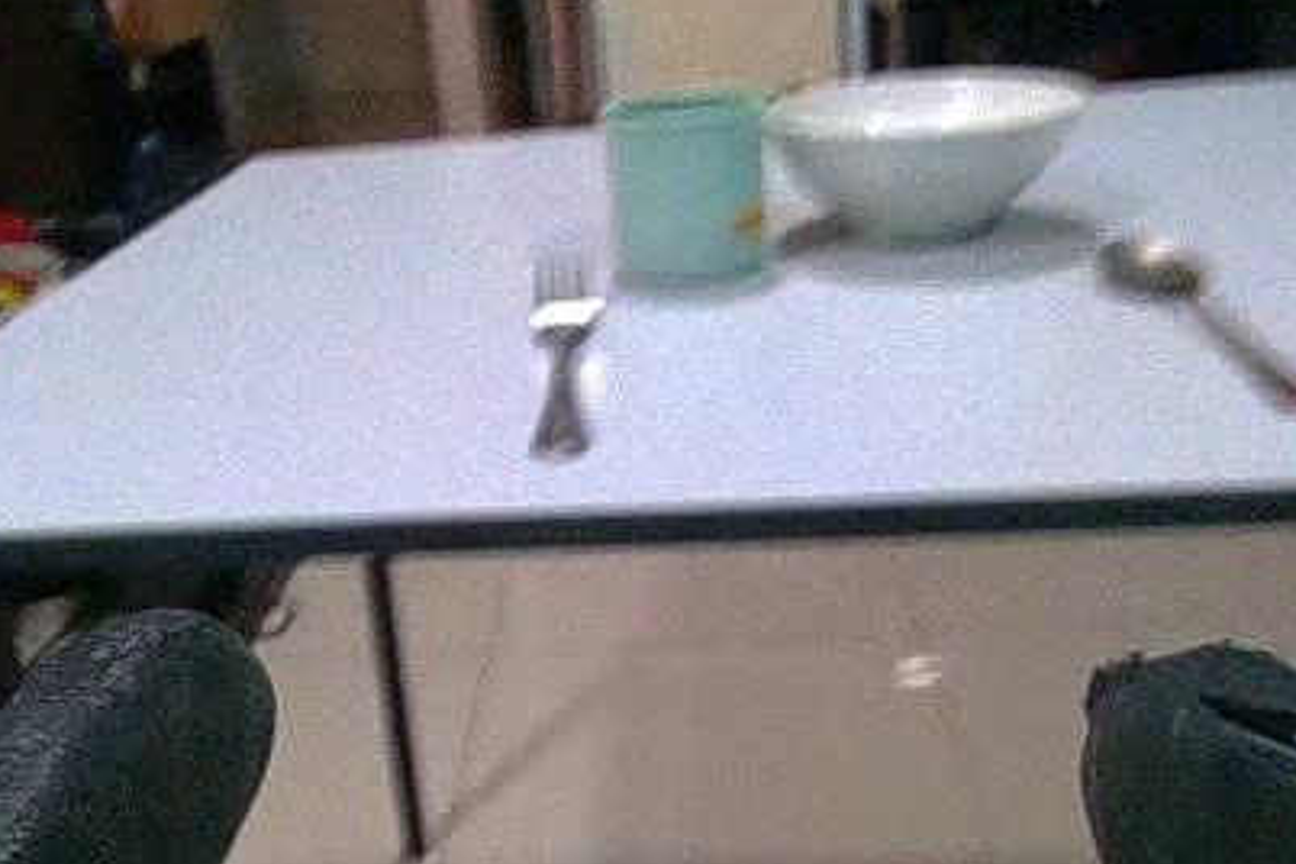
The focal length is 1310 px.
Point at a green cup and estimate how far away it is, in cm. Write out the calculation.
Position in the image: (678, 146)
Endpoints: (610, 188), (762, 188)
Apparent size = 762 - 610 = 152 px
Actual size ~ 6.8 cm
Distance = focal length * actual size / apparent size = 1310 * 6.8 / 152 = 58.6 cm
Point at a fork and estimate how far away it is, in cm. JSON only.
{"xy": [565, 307], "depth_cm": 55.8}
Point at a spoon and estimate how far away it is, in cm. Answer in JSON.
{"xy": [1146, 265], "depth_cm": 53.5}
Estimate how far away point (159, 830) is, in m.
0.080
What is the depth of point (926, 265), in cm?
59.1
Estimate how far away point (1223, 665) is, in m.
0.086
